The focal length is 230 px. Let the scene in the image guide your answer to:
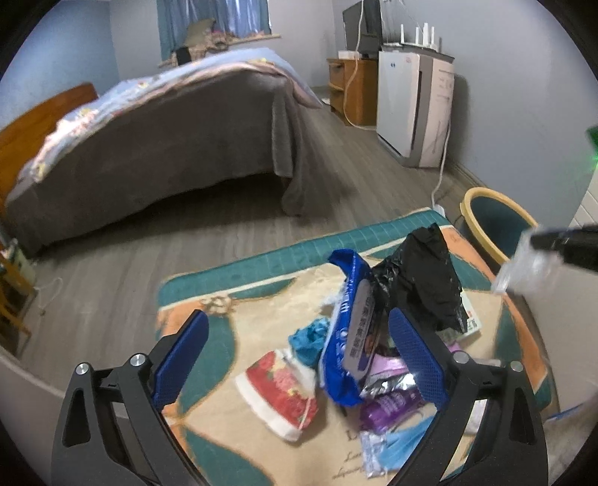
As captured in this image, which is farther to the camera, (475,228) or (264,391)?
(475,228)

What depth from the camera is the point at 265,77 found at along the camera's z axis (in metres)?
0.523

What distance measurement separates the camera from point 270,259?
1.082 feet

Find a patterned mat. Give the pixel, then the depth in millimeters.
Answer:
(232,337), 263 millimeters

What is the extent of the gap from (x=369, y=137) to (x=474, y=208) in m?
1.053

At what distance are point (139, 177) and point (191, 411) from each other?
768 millimetres

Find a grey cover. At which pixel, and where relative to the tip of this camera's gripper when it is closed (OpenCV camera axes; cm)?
(157, 150), offset (-46.4, -34.9, 46.8)

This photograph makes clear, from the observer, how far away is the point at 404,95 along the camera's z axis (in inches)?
30.95

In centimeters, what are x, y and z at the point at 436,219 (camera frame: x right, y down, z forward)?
(24.9, -4.9, 36.5)

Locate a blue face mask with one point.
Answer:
(396,445)

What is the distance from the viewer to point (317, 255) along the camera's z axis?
1.088ft

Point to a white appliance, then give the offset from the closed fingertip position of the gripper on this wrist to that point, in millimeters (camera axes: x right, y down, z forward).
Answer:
(411, 108), offset (482, -629, 650)

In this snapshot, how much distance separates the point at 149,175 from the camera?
647 millimetres

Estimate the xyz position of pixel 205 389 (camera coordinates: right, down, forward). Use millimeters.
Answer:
(-110, 166, 215)

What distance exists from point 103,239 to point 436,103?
162.3 centimetres

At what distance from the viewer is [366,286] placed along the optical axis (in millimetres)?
212

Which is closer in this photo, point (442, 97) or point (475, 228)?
point (475, 228)

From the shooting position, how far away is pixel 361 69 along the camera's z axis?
1.113m

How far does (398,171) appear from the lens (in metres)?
0.957

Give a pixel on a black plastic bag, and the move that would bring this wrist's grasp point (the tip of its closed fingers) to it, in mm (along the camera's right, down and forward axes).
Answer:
(422, 277), offset (123, -4, 76)

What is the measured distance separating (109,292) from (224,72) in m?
0.803

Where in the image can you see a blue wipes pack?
[348, 337]
